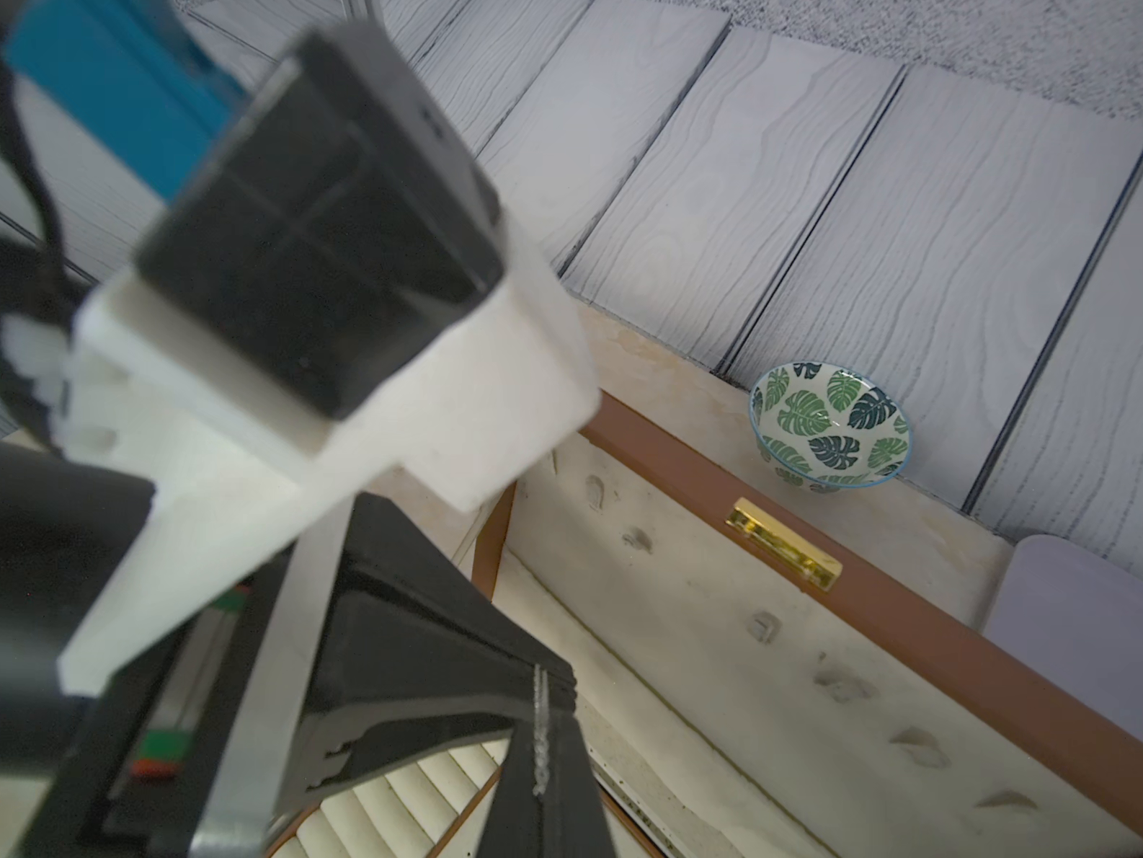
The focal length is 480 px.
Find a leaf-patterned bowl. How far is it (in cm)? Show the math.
Location: (833, 432)
Endpoints: (821, 363), (840, 488)
Size in the image = sqrt((840 - 821)**2 + (488 - 363)**2) = 126 px
Real size ~ 10.1 cm
Distance from the camera = focal length * real size / size in the image = 480 * 10.1 / 126 = 38.5 cm
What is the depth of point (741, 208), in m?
0.42
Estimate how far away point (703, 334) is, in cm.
47.8
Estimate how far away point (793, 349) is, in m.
0.43
